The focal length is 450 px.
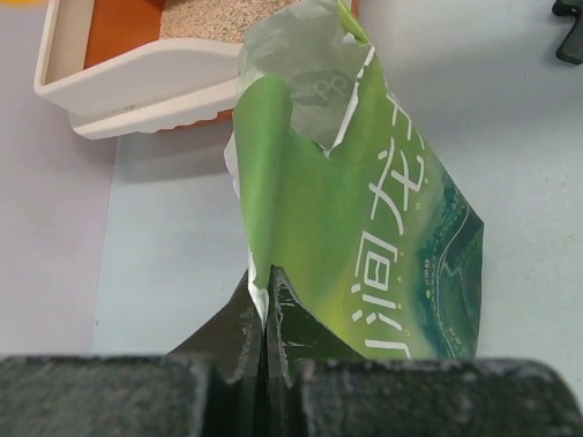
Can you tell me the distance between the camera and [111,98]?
470mm

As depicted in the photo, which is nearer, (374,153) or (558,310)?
(374,153)

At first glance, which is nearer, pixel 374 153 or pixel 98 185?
pixel 374 153

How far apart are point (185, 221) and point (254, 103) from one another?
422mm

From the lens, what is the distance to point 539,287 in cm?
35.0

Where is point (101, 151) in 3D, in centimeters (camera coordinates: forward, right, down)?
(64.3, -27.8, -9.8)

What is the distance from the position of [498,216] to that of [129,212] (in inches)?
18.37

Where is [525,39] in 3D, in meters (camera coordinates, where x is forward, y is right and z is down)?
(0.383, 0.196, -0.150)

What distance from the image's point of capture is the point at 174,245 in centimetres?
56.7

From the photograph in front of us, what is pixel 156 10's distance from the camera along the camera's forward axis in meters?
0.641

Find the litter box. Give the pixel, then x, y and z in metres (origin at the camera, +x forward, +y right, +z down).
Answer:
(128, 77), at (0.428, -0.158, -0.137)

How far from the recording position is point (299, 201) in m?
0.167

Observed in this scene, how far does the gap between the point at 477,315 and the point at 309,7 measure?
261 millimetres

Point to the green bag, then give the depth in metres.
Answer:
(359, 221), 0.201 metres

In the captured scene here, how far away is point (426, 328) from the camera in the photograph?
0.259 meters

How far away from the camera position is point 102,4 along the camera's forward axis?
0.573 metres

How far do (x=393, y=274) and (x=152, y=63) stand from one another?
0.301 m

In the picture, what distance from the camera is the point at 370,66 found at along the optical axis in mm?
200

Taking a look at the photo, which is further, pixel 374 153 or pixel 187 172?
pixel 187 172
